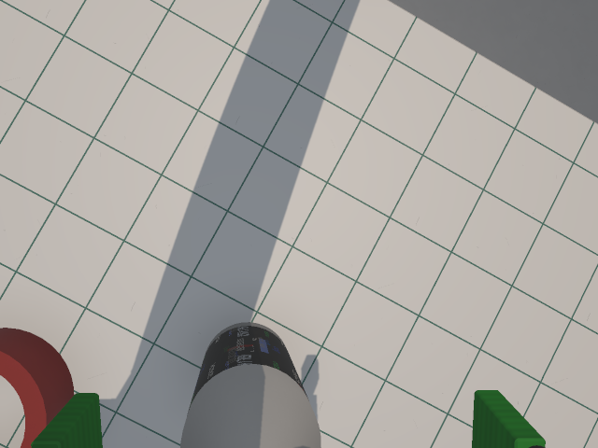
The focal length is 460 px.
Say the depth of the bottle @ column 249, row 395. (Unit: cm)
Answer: 19.8 centimeters
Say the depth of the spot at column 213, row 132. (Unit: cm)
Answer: 34.2 centimeters
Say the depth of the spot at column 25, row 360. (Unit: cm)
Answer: 28.2 centimeters
